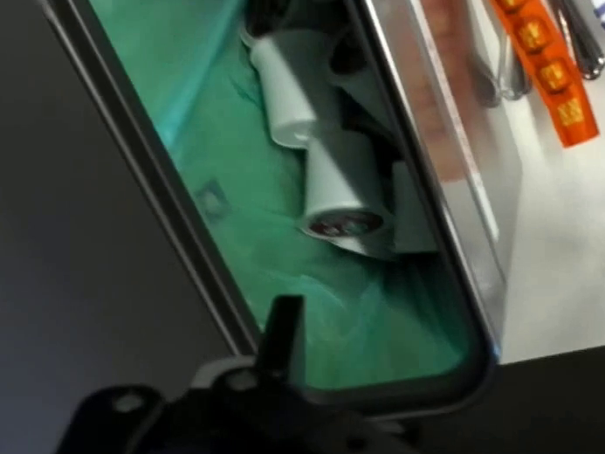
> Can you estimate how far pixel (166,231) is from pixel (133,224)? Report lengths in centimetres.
1.4
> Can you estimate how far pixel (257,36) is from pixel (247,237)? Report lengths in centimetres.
10.0
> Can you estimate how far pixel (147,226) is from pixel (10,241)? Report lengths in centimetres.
5.6
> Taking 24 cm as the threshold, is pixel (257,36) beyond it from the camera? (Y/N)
Y
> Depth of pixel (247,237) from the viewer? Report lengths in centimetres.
31.2
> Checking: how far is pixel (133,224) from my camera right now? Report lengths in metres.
0.271
